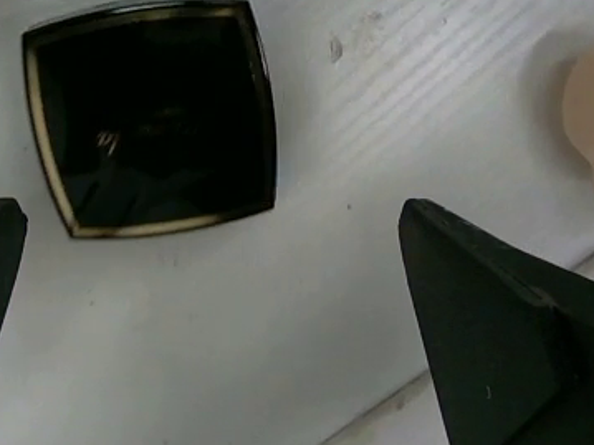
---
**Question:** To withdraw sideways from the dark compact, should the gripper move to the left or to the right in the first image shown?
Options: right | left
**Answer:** right

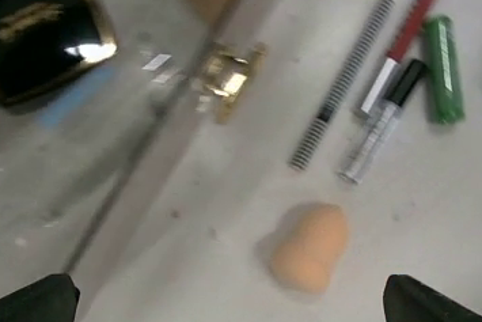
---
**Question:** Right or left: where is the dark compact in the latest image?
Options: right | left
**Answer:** left

